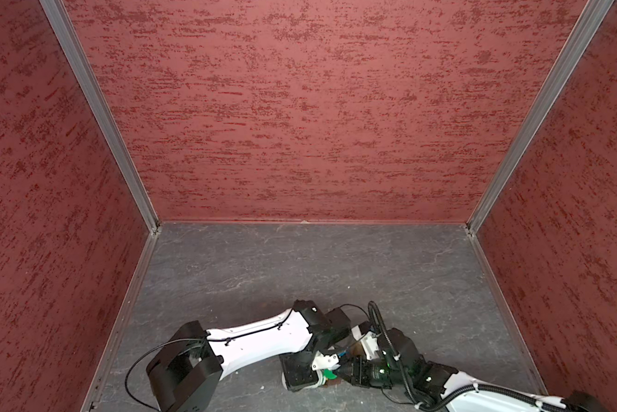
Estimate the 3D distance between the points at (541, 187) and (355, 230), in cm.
56.1
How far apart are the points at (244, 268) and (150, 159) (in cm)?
45.5
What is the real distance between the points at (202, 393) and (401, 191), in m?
0.936
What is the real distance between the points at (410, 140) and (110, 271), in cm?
98.5
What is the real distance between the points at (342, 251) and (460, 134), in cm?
50.1
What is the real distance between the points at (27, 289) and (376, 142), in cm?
94.7
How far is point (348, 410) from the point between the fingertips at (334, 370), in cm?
11.0
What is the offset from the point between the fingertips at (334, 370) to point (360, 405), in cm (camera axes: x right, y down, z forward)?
6.7, 9.5, 2.1
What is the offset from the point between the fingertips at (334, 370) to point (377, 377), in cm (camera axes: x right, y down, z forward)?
8.3, -2.0, -9.9
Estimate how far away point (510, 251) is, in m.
1.072
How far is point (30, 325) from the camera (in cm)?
70.8
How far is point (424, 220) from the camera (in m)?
1.271
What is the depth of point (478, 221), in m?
1.234
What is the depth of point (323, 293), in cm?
105.2
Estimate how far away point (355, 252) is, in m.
1.155
